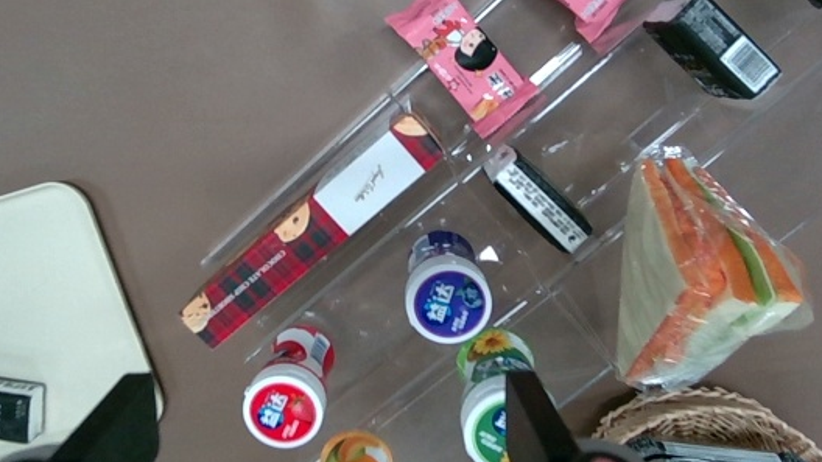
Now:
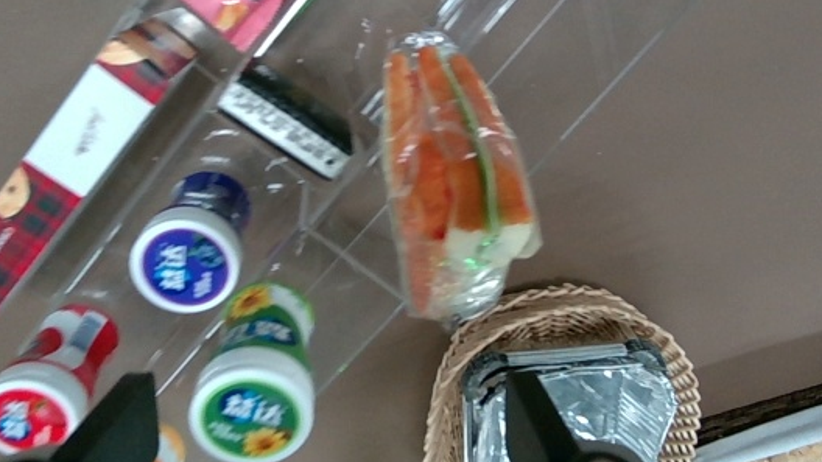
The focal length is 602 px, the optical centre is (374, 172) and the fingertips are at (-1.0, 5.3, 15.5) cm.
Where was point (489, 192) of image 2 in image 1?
[759, 275]
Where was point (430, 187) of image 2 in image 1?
[706, 264]
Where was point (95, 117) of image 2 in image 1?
[378, 173]
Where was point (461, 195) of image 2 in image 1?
[732, 274]
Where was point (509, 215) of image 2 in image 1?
[783, 294]
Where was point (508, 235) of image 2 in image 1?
[771, 312]
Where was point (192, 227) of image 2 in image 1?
[465, 272]
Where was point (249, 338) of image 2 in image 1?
[509, 369]
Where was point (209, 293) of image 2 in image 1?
[462, 329]
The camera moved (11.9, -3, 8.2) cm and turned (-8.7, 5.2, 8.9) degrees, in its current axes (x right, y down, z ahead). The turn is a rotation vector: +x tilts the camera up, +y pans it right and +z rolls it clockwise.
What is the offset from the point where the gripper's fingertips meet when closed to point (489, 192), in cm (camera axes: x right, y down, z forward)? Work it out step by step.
Same point in image 1: (759, 275)
Lens distortion: small
Corrected for the turn = (759, 275) rotated by (8.7, -5.2, -8.9) degrees = (688, 127)
Disparity in x = 688 − 489 = 199 px
Pixels from centre = 688 − 374 = 314 px
Depth = (focal length × move right − pixels from centre × move ahead) / disparity = (602 × 11.9 − 314 × 8.2) / 199 = (7163.8 − 2574.8) / 199 = 4589 / 199 = 23.1 cm
Right of the camera = (x − centre x) × depth / focal length = (489 − 374) × 23.1 / 602 = 4.4 cm
Down from the camera = (y − centre y) × depth / focal length = (192 − 172) × 23.1 / 602 = 0.8 cm
From the fingertips = (right, down, depth) − fingertips = (4.4, 0.8, 23.1) − (-1.0, 5.3, 15.5) = (5.4, -4.5, 7.6) cm
Between the fingers? no
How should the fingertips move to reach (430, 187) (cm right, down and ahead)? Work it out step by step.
Same point in image 1: (706, 264)
Lens distortion: small
Corrected for the turn = (706, 264) rotated by (8.7, -5.2, -8.9) degrees = (639, 125)
Disparity in x = 639 − 430 = 209 px
Pixels from centre = 639 − 374 = 265 px
Depth = (focal length × move right − pixels from centre × move ahead) / disparity = (602 × 11.9 − 265 × 8.2) / 209 = (7163.8 − 2173) / 209 = 4990.8 / 209 = 23.9 cm
Right of the camera = (x − centre x) × depth / focal length = (430 − 374) × 23.9 / 602 = 2.2 cm
Down from the camera = (y − centre y) × depth / focal length = (187 − 172) × 23.9 / 602 = 0.6 cm
From the fingertips = (right, down, depth) − fingertips = (2.2, 0.6, 23.9) − (-1.0, 5.3, 15.5) = (3.2, -4.7, 8.4) cm
Between the fingers? no
